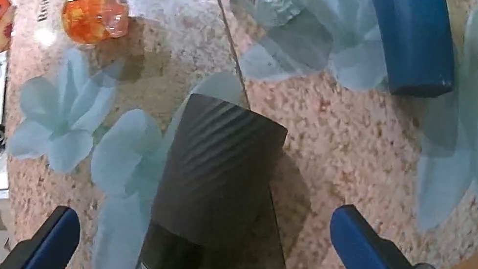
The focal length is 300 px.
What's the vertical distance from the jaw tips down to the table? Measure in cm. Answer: The tips are 12.1 centimeters up.
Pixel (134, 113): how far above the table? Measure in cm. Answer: Its height is 0.0 centimeters.
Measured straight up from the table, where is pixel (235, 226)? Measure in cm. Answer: Its height is 5.8 centimeters.
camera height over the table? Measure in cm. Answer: The camera is at 25.0 centimeters.
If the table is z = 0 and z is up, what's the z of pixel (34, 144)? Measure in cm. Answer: Its height is 0.0 centimeters.
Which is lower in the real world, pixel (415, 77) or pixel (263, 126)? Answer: Pixel (415, 77) is lower.
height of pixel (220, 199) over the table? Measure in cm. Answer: It's 7.0 centimeters up.
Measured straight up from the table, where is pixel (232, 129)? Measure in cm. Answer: Its height is 7.4 centimeters.
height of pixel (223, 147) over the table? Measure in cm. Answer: Its height is 7.3 centimeters.
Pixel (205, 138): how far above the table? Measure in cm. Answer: Its height is 7.3 centimeters.
